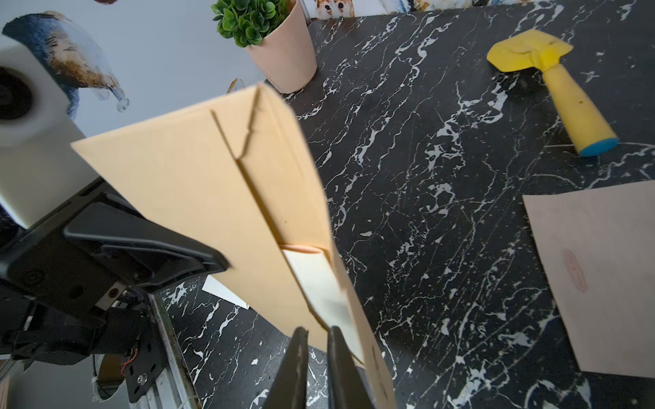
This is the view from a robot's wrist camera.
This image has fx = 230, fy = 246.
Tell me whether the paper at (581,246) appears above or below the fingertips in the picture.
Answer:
above
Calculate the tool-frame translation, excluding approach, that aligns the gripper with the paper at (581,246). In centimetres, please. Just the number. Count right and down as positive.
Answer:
23.0, 3.1
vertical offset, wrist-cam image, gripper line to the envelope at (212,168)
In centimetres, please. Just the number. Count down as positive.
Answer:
-6.6
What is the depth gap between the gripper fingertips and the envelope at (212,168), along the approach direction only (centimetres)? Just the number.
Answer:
0.7
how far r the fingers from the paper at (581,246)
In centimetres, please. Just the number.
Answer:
25.5
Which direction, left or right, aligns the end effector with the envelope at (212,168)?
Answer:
left
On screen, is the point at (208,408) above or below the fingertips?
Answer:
below
